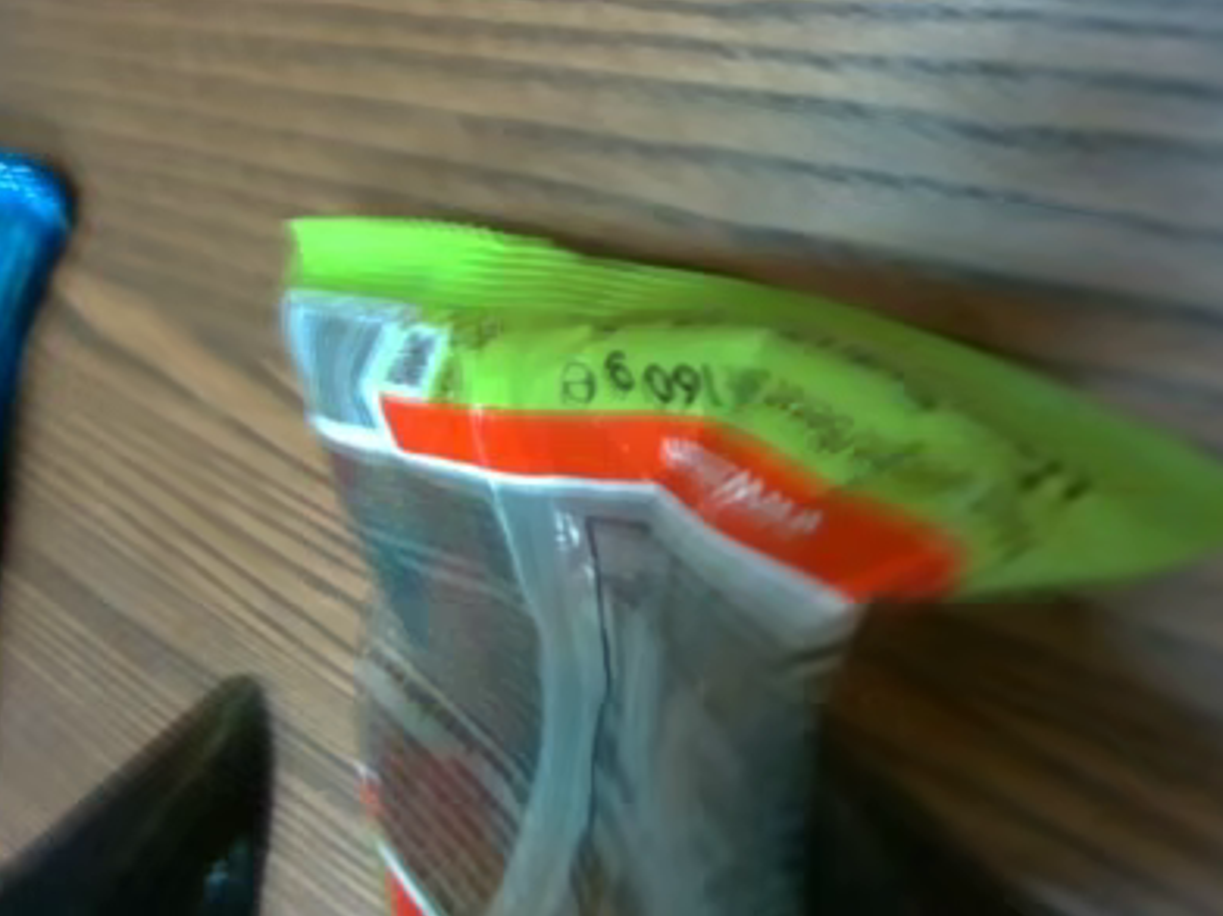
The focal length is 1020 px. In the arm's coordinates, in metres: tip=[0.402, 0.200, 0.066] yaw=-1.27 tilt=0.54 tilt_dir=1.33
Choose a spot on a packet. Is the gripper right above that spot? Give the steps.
Packet: at (661, 523)
Spot straight below the gripper: (710, 516)
Error right in the picture ≈ 0.005 m, after correcting for the viewing angle (in raw pixels, the point is left of the landing spot)
Error up in the picture ≈ 0.011 m
Picture right, in the arm's axes = (cos(yaw), sin(yaw)) = (cos(-1.27), sin(-1.27)) = (0.296, -0.955)
Picture up, in the arm's axes = (-sin(yaw), cos(yaw)) = (0.955, 0.296)
Move = error right * picture right + error up * picture up = 0.005 * (0.296, -0.955) + 0.011 * (0.955, 0.296) = (0.012, -0.002) m
Goal = tip + move = (0.402, 0.200) + (0.012, -0.002) = (0.414, 0.198) m
Length of the move = sqrt(0.012^2 + (-0.002)^2) = 0.012 m
Lined up (within 0.02 m)? 0.012 < 0.02, so yes
